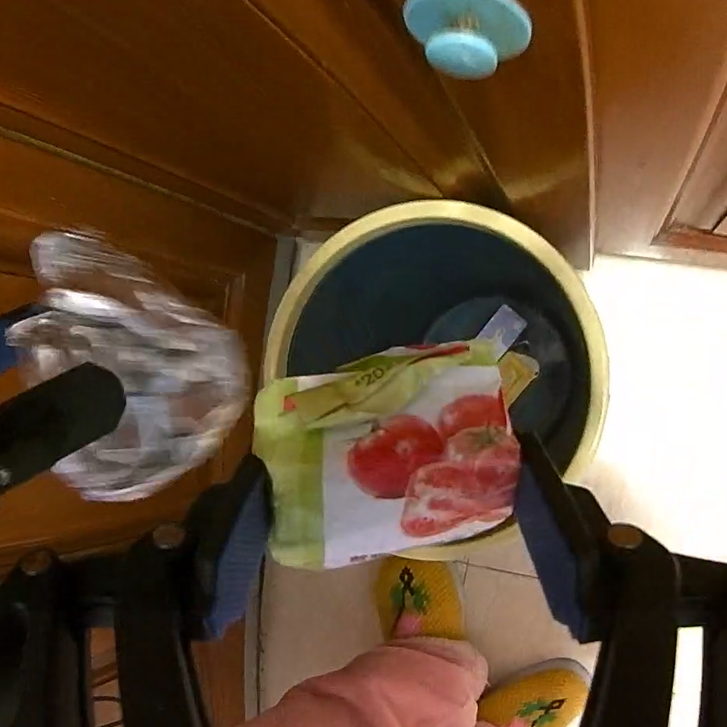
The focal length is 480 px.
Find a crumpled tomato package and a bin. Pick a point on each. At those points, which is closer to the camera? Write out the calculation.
Crumpled tomato package: at (415, 468), depth ≈ 11.2 cm
Bin: at (439, 210), depth ≈ 31.1 cm
Depths: 11.2 < 31.1
Closer to the camera: crumpled tomato package
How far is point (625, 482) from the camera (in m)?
0.45
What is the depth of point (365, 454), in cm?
11.3
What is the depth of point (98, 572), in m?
0.07
